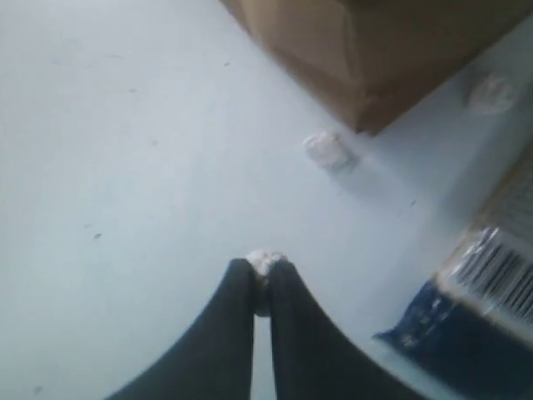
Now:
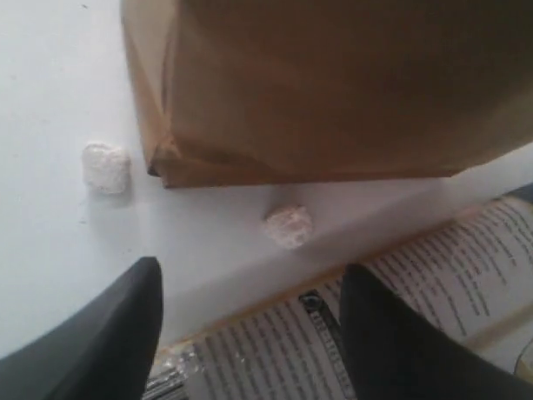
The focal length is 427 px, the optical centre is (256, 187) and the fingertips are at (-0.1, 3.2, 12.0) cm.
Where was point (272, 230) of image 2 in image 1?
[479, 107]
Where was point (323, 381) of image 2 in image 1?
out of view
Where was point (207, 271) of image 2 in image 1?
[452, 167]
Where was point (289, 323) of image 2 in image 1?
out of view
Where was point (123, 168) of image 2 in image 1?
[336, 143]
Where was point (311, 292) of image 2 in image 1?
out of view
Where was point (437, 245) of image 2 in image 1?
out of view
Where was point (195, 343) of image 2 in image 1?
[486, 218]
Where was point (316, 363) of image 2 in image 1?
out of view
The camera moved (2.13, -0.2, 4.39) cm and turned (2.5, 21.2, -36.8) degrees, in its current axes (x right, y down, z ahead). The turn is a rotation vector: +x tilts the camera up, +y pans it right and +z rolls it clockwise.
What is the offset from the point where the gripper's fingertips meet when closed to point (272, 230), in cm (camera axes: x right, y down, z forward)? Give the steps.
Same point in image 1: (479, 107)
Lens distortion: small
Without the rotation = (479, 107) rotated by (-2.5, -21.2, 36.8) degrees = (310, 219)
Disparity in x = 310 − 272 = 38 px
Pixels from centre = 310 − 256 = 54 px
Depth = (focal length × move right − pixels from centre × move ahead) / disparity = (427 × 2.13 − 54 × 4.39) / 38 = (909.51 − 237.06) / 38 = 672.45 / 38 = 17.7 cm
Right of the camera = (x − centre x) × depth / focal length = (272 − 256) × 17.7 / 427 = 0.7 cm
Down from the camera = (y − centre y) × depth / focal length = (230 − 187) × 17.7 / 427 = 1.8 cm
Offset = (right, down, depth) − fingertips = (0.7, 1.8, 17.7) − (-0.1, 3.2, 12.0) = (0.8, -1.4, 5.7) cm
Between the fingers? no
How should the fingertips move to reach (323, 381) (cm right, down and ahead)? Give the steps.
Same point in image 1: out of view, so can't triangulate
Estimated depth ≈ 14.6 cm
Right of the camera = (x − centre x) × depth / focal length = (323 − 256) × 14.6 / 427 = 2.3 cm
Down from the camera = (y − centre y) × depth / focal length = (381 − 187) × 14.6 / 427 = 6.6 cm
Offset = (right, down, depth) − fingertips = (2.3, 6.6, 14.6) − (-0.1, 3.2, 12.0) = (2.4, 3.4, 2.6) cm
Between the fingers? no
